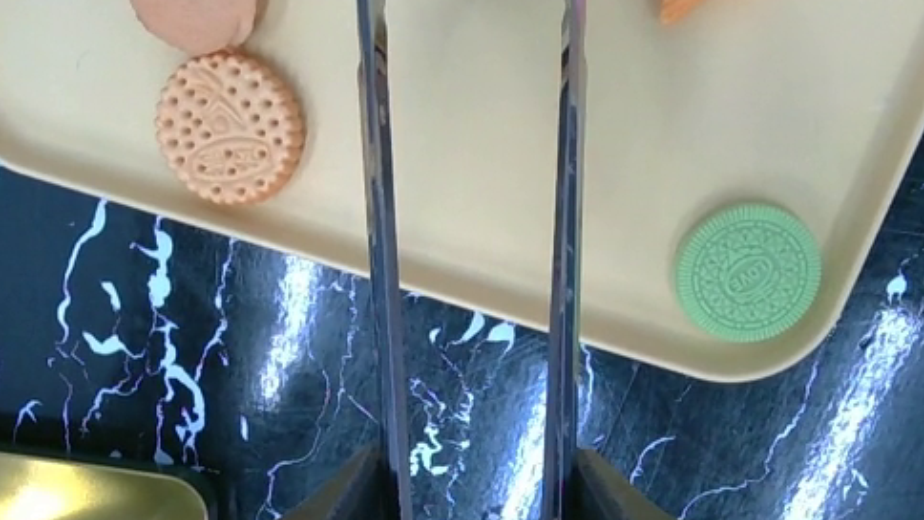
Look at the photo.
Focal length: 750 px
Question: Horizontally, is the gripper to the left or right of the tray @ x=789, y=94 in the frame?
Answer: left

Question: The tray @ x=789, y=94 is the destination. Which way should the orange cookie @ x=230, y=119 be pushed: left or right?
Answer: right

